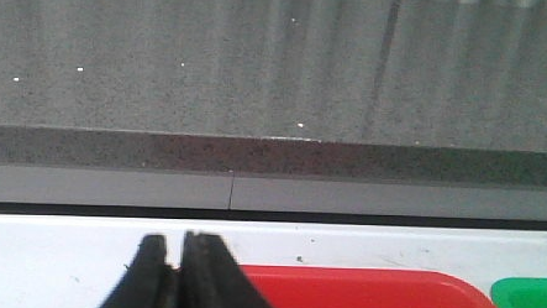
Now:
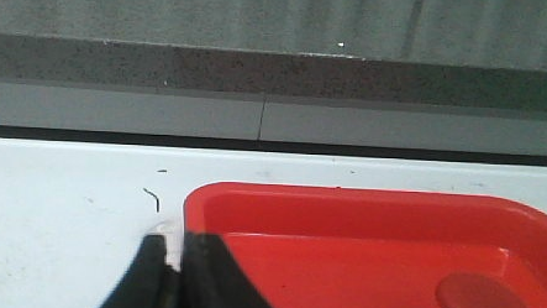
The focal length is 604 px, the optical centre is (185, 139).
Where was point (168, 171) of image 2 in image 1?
hidden
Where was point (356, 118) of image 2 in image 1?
[316, 190]
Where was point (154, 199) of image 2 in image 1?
hidden
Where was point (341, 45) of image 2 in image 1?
[301, 126]
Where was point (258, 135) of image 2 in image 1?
[229, 205]
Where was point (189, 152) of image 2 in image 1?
[166, 224]
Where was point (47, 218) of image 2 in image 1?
[38, 299]
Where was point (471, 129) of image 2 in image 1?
[419, 198]
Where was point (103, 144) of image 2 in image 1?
[87, 218]
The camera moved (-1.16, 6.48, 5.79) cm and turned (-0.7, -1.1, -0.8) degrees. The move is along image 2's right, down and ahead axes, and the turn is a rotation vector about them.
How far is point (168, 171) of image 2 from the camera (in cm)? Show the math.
Match in image 1: hidden, so can't triangulate
Depth by eye ≈ 50.8 cm
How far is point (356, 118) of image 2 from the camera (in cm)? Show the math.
Match in image 1: (316, 190)
Lens distortion: small
Corrected for the turn = (316, 190) rotated by (0.7, 1.1, 0.8) degrees = (327, 185)
Disparity in y = 185 − 118 = 67 px
Pixels from centre = 185 − 139 = 46 px
Depth = (focal length × move down − pixels from centre × move ahead) ÷ disparity = (604 × 6.48 − 46 × 5.79) ÷ 67 = (3913.92 − 266.34) ÷ 67 = 3647.58 ÷ 67 = 54.4 cm
